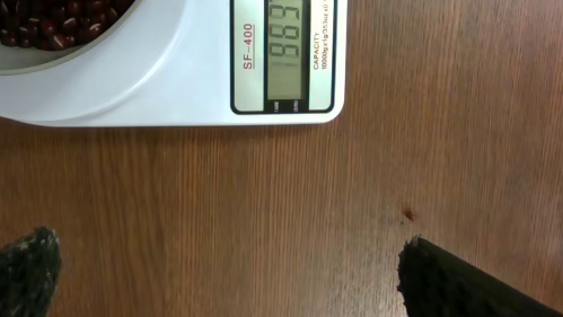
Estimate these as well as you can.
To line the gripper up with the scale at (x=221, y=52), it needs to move 0.7 cm left.
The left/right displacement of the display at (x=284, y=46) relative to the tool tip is 2.5 cm right.
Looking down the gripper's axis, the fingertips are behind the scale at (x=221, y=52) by 11.0 cm.
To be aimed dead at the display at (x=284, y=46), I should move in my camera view up.
